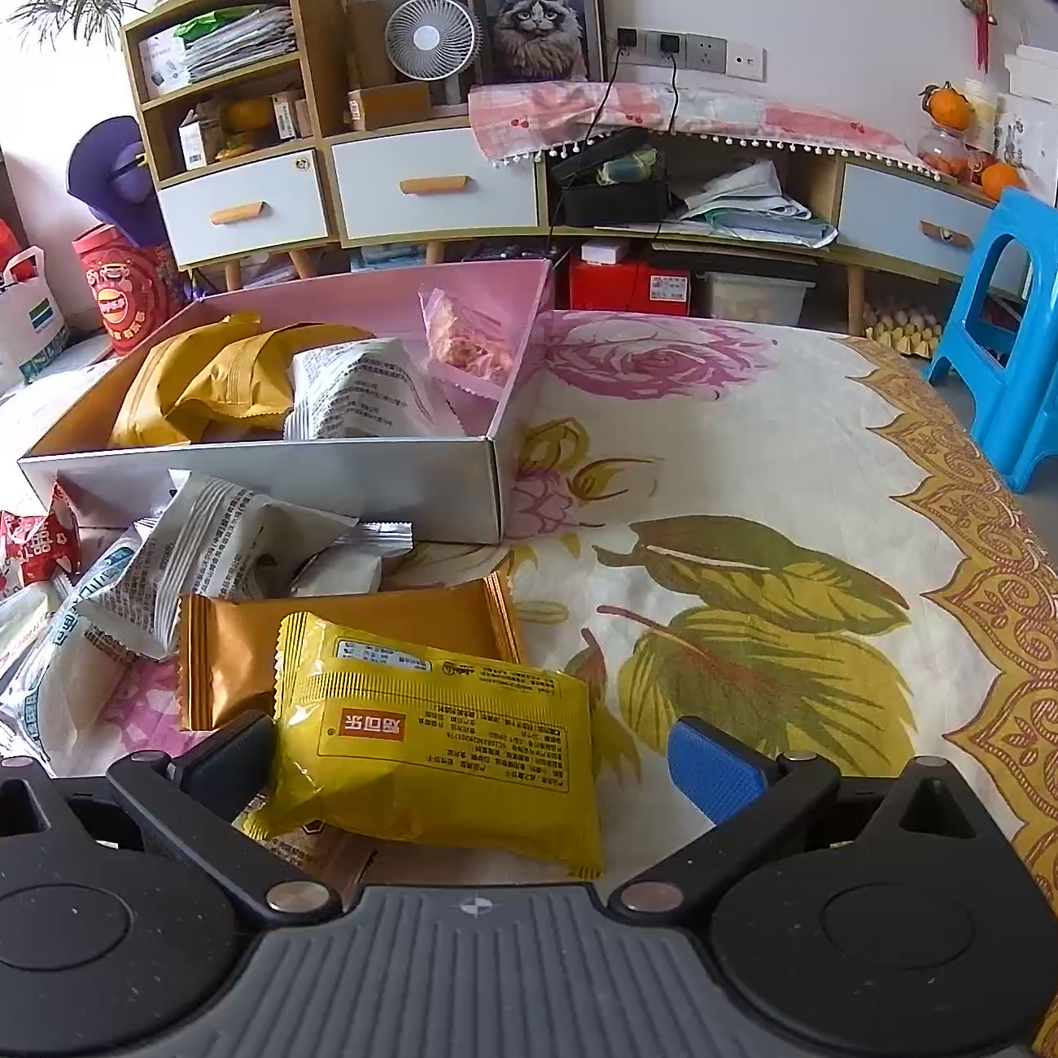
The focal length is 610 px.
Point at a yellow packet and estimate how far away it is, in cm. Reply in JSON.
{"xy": [242, 387], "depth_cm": 26.2}
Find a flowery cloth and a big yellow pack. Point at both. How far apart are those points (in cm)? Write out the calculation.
Flowery cloth: pixel (758, 534), depth ≈ 22.1 cm
Big yellow pack: pixel (396, 740), depth ≈ 11.9 cm
Difference across the image ≈ 13.6 cm
Depth difference = 22.1 − 11.9 = 10.2 cm
Straight-line distance = √(difference across the image² + depth difference²) = √(13.6² + 10.2²) = 17.0 cm
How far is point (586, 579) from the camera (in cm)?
21.3
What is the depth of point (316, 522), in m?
0.21
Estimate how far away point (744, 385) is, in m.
0.30
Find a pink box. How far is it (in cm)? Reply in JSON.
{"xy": [446, 487], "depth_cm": 20.8}
